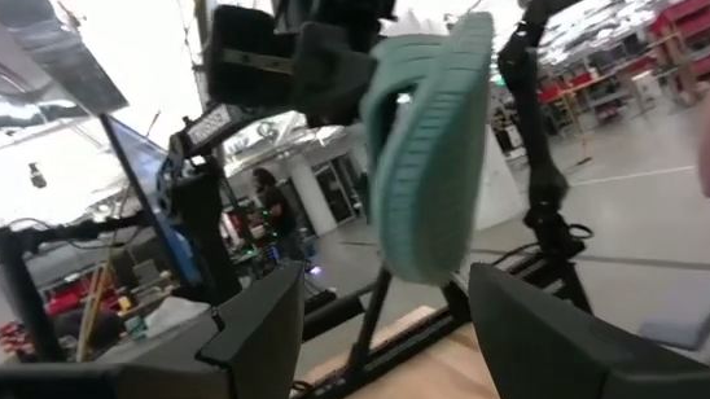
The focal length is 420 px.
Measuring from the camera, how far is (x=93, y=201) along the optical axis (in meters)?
4.155

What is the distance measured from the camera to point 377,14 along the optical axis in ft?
1.041

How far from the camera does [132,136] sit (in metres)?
0.942

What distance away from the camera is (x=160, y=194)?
1.892 ft

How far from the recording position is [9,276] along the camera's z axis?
0.855 m

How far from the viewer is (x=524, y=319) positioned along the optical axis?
0.258 ft

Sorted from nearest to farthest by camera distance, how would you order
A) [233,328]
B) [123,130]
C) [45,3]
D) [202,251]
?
[233,328] → [202,251] → [123,130] → [45,3]

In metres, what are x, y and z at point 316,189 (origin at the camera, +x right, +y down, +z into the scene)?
(-0.412, -0.101, 4.501)

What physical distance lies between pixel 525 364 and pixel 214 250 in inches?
22.56

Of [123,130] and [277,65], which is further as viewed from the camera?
[123,130]

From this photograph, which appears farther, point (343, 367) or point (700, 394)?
point (343, 367)

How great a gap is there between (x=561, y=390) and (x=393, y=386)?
1.912 ft

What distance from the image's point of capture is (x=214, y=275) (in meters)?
0.596

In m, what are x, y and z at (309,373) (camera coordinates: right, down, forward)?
(-0.080, 0.300, 0.714)

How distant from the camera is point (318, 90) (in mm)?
272

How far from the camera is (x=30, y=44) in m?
2.325

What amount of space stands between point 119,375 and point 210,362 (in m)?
0.024

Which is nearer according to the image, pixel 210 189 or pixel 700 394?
pixel 700 394

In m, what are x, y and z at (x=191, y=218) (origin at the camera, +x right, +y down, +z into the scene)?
(-0.226, 0.026, 0.573)

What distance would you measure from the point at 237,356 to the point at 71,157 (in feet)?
16.285

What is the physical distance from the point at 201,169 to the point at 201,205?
5.1 centimetres

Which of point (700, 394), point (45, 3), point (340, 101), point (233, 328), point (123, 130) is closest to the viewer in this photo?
point (700, 394)

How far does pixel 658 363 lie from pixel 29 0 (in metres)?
2.806
